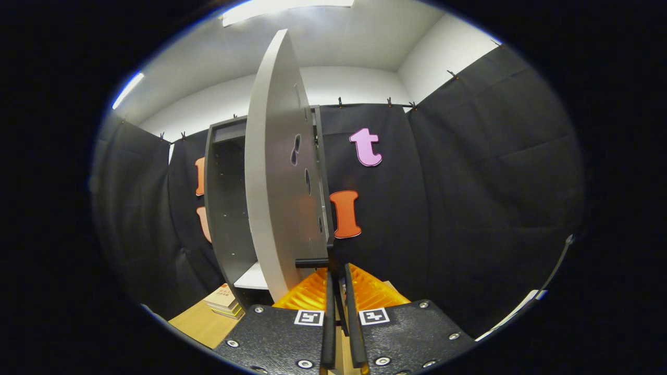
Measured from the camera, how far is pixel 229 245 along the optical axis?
468mm

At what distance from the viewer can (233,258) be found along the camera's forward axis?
1.522 ft

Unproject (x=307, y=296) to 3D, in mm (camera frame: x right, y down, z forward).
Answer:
(-19, 72, 86)

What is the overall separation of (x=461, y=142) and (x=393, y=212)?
1.962 feet

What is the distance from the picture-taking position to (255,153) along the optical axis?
0.330 feet

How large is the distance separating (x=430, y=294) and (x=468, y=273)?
0.386m

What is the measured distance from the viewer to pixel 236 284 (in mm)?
404

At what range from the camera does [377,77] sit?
1443mm

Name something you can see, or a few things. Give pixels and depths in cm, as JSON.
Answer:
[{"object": "white shelf", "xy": [254, 278], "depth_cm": 47.1}, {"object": "shoe cabinet", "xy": [224, 208], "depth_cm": 48.3}]

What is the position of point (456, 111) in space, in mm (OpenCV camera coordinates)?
(648, -523, 663)

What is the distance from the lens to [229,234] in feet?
1.577

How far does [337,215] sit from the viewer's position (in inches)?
35.90

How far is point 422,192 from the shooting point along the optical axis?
37.13 inches

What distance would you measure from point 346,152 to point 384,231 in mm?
553

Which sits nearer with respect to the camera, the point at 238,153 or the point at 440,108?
the point at 238,153

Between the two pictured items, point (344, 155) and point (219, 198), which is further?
point (344, 155)

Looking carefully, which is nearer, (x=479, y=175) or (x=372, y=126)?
(x=479, y=175)

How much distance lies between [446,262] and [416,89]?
5.968 feet
